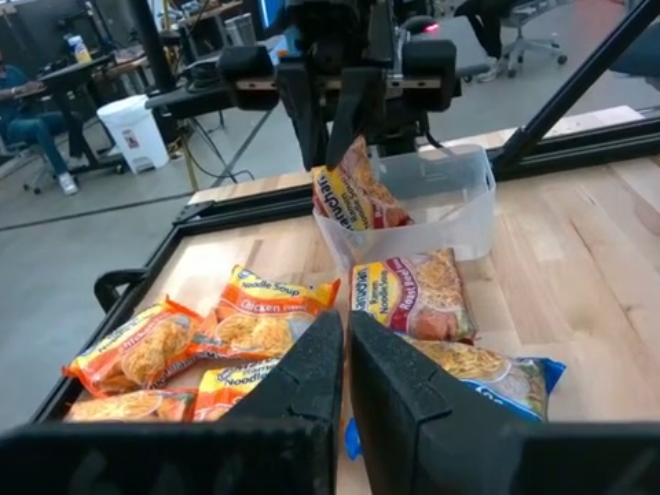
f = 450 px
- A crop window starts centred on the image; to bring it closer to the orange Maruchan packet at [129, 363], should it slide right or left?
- Left
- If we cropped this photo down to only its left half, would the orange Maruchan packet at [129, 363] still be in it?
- Yes
